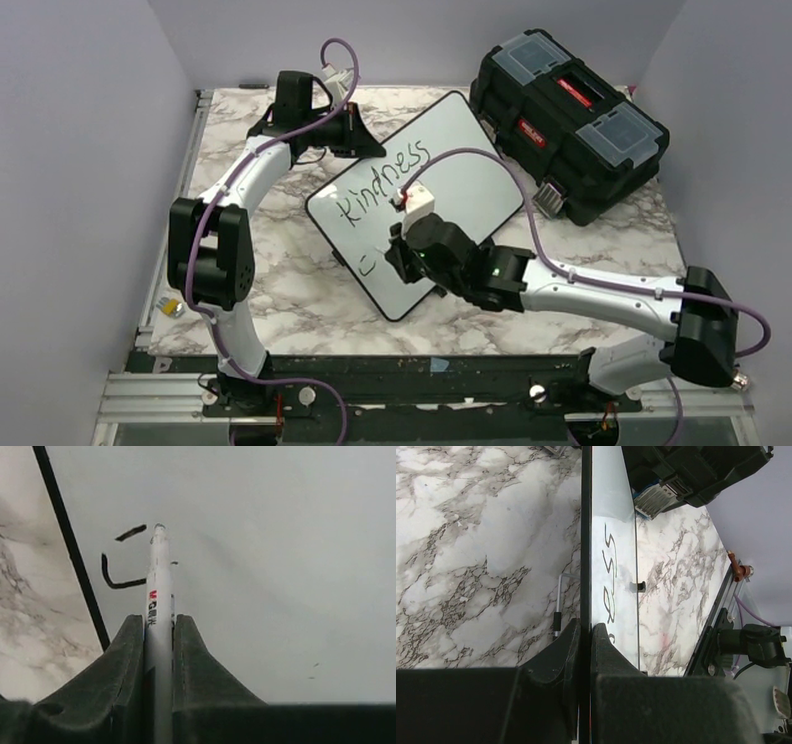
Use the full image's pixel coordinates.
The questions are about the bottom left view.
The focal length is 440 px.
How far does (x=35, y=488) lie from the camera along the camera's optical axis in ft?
1.13

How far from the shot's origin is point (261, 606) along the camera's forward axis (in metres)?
0.23

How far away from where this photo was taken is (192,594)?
230 millimetres

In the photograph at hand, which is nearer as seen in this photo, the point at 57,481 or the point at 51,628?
the point at 57,481

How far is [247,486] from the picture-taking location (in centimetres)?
19.9

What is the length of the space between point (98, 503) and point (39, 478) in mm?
169

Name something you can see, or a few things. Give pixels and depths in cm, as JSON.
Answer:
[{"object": "curved stroke", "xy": [114, 585], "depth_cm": 22.9}, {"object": "white marker", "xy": [158, 602], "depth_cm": 14.4}]

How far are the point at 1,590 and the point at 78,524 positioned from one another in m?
0.16

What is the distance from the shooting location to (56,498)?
0.20 meters

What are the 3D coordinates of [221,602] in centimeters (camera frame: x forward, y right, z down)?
(23.3, 1.2, 0.4)

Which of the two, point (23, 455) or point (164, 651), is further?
point (23, 455)

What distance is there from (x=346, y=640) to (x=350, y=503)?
8.1 cm

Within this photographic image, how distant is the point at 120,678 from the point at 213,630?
0.15m

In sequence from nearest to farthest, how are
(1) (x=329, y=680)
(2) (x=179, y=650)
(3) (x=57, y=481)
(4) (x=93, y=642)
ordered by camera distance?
1. (2) (x=179, y=650)
2. (3) (x=57, y=481)
3. (1) (x=329, y=680)
4. (4) (x=93, y=642)

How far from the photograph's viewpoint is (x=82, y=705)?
0.257 feet

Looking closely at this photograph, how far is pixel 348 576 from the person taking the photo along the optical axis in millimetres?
224

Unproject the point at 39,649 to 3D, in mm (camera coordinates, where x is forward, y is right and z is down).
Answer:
(331, -120, 41)

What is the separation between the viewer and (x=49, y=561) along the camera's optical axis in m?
0.34
